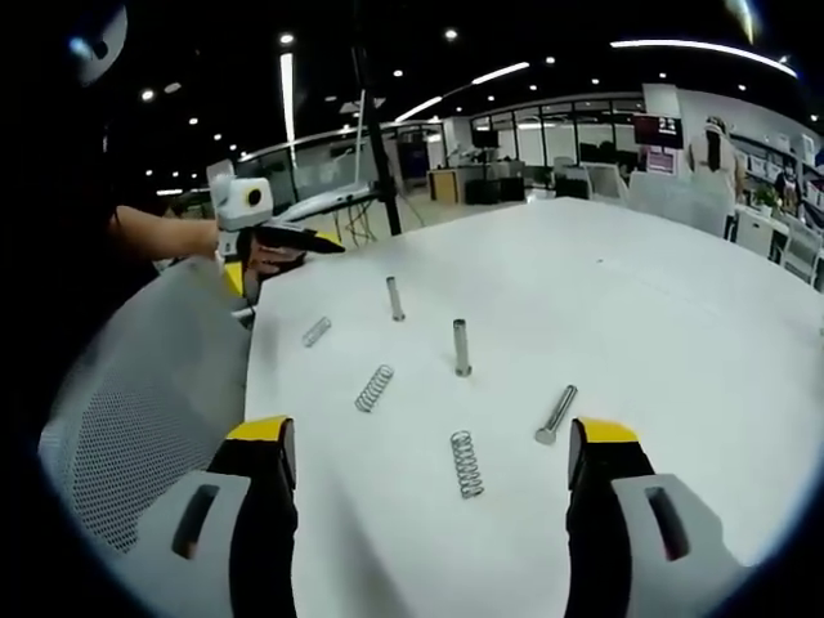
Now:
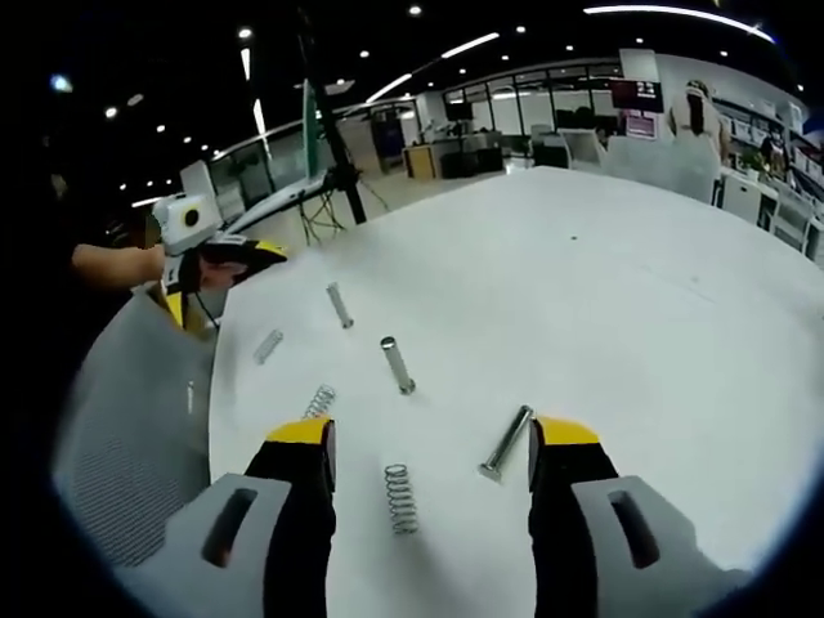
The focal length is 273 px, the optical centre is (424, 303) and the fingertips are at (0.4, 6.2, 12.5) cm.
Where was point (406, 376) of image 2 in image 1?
[466, 359]
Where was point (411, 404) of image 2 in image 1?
[468, 385]
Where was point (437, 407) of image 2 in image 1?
[492, 387]
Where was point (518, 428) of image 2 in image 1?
[567, 401]
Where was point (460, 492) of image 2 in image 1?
[519, 455]
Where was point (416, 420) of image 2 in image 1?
[473, 397]
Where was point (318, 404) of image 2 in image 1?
[377, 382]
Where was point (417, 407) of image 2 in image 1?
[474, 387]
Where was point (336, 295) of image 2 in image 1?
[393, 288]
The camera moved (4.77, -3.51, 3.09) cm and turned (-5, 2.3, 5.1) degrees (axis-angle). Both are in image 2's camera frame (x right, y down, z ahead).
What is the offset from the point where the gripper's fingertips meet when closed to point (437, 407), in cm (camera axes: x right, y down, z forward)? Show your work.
Match in image 1: (492, 387)
Lens distortion: small
Without the rotation = (492, 387) rotated by (5, -2.3, -5.1) degrees = (485, 355)
Shift in y = 355 − 407 = -52 px
Pixels from centre = 355 − 303 = 52 px
Depth = (focal length × move down − pixels from centre × move ahead) ÷ shift = (273 × (-3.51) − 52 × 3.09) ÷ (-52) = (-958.23 − 160.68) ÷ (-52) = -1118.91 ÷ (-52) = 21.5 cm
Right of the camera ≈ 1.1 cm
Down from the camera ≈ 8.6 cm
From the fingertips = (right, down, depth) − fingertips = (1.1, 8.6, 21.5) − (0.4, 6.2, 12.5) = (0.7, 2.4, 9.0) cm
Would the fingertips close on that exact spot? no
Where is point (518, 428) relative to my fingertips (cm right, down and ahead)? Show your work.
Match in image 1: (567, 401)
Lens distortion: significant, but it mostly cancels in the depth
Without the rotation = (567, 401) rotated by (5, -2.3, -5.1) degrees = (557, 361)
Shift in y = 361 − 428 = -67 px
Pixels from centre = 361 − 303 = 58 px
Depth = (focal length × move down − pixels from centre × move ahead) ÷ shift = (273 × (-3.51) − 58 × 3.09) ÷ (-67) = (-958.23 − 179.22) ÷ (-67) = -1137.45 ÷ (-67) = 17.0 cm
Right of the camera ≈ 6.7 cm
Down from the camera ≈ 8.9 cm
From the fingertips = (right, down, depth) − fingertips = (6.7, 8.9, 17.0) − (0.4, 6.2, 12.5) = (6.3, 2.7, 4.5) cm
Would the fingertips close on that exact spot? no
